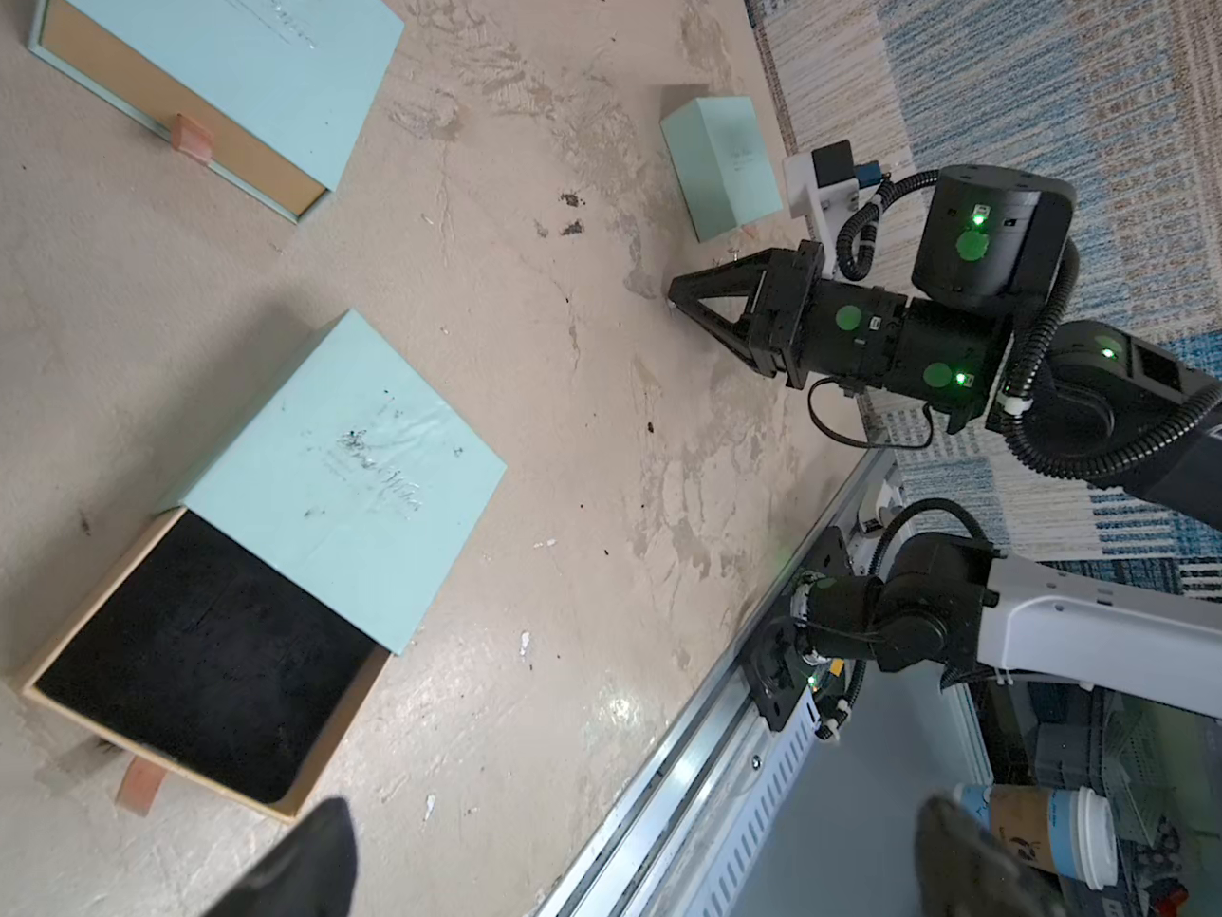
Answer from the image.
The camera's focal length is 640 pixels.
How broad is the drawer-style jewelry box at (361, 469)? Answer in a sentence.
The drawer-style jewelry box at (361, 469) is roughly 0.085m across.

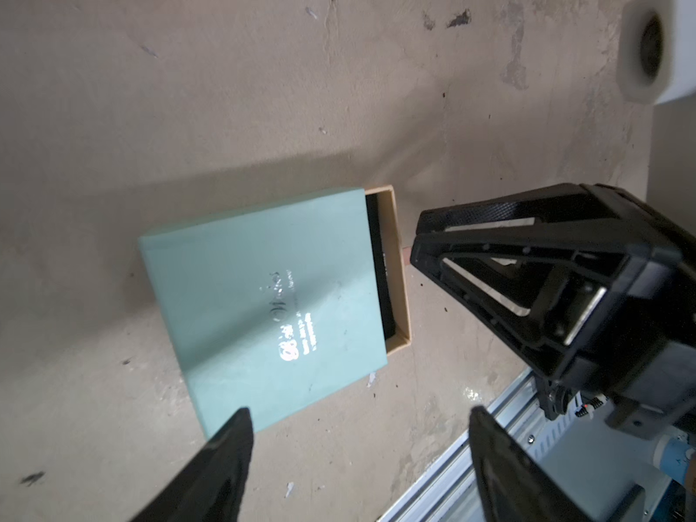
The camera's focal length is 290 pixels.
How broad is the jewelry box at (266, 307)? Answer in a sentence.
The jewelry box at (266, 307) is roughly 0.113m across.

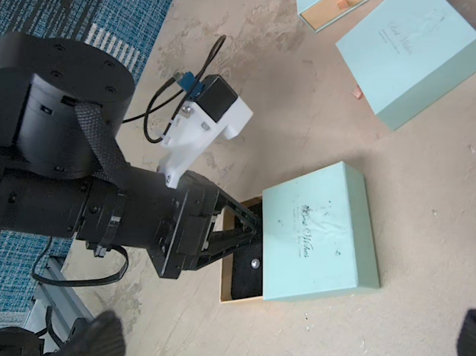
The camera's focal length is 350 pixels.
How broad is the mint-green jewelry box at (317, 233)? Answer in a sentence.
The mint-green jewelry box at (317, 233) is roughly 0.098m across.

